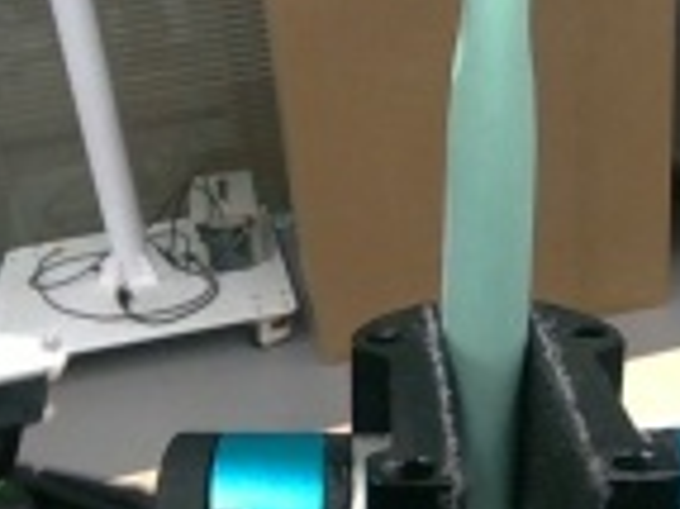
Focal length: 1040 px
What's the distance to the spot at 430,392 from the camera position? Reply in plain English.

Measured from the camera, the spot at 430,392 is 0.09 meters away.

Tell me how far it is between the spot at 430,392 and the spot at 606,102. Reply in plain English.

The distance of the spot at 430,392 from the spot at 606,102 is about 1.97 meters.

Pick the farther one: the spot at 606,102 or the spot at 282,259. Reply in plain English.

Between the spot at 606,102 and the spot at 282,259, the greater distance from the camera belongs to the spot at 282,259.

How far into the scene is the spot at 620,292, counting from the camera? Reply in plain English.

Measured from the camera, the spot at 620,292 is 2.14 meters away.

